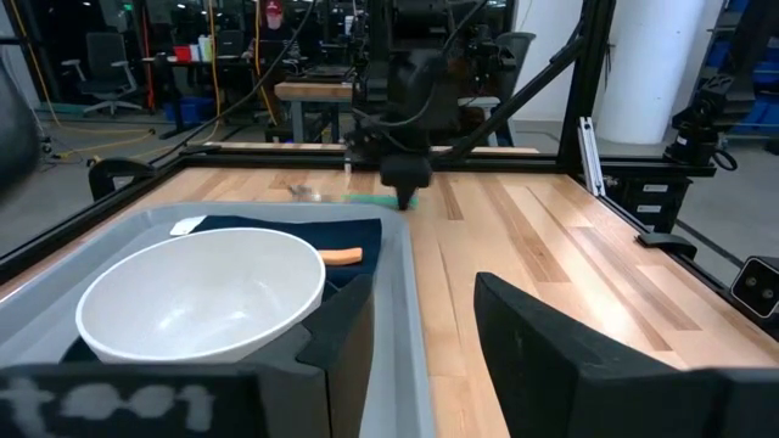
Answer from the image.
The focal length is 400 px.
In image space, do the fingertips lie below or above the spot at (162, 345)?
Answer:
Above.
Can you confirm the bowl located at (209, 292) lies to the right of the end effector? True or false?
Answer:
False.
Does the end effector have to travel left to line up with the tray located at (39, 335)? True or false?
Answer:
True.
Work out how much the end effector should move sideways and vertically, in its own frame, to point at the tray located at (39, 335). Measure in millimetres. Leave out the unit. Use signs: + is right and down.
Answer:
-304, 143
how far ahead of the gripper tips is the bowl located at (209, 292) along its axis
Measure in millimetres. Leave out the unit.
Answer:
181
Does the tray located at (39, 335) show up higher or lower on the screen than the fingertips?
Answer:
Lower.
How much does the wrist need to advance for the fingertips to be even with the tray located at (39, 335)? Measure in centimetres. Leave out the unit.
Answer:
17.5
